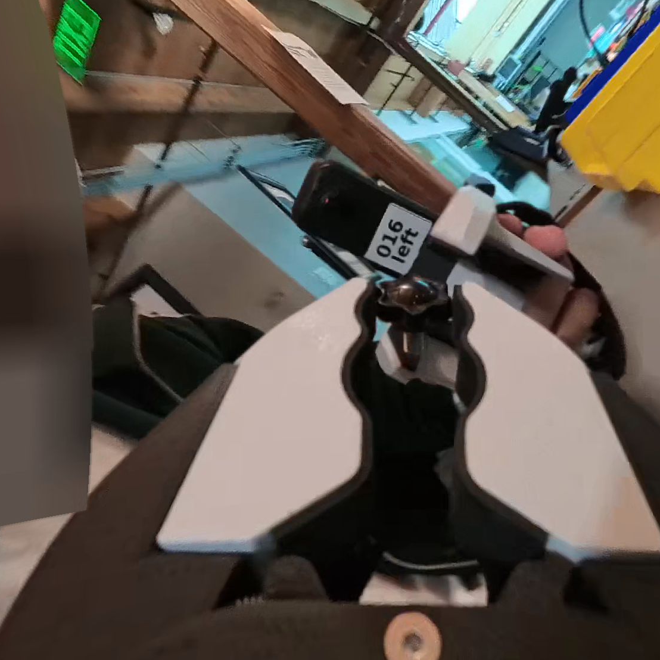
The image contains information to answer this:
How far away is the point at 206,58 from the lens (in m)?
3.722

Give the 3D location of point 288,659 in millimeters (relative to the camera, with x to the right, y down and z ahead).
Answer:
(-3, 34, 52)

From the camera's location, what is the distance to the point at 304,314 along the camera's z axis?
0.373 feet

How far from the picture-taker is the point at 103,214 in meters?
4.631

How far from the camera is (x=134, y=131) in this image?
4.469 meters

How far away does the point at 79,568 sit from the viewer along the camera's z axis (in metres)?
0.068

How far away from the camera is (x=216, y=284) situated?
488.5 centimetres

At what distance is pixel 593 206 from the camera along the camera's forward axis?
60.3 centimetres

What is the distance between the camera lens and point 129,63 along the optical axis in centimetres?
382.2

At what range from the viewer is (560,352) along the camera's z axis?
0.094 meters

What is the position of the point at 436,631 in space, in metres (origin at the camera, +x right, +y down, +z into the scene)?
(0.012, 0.033, 0.052)
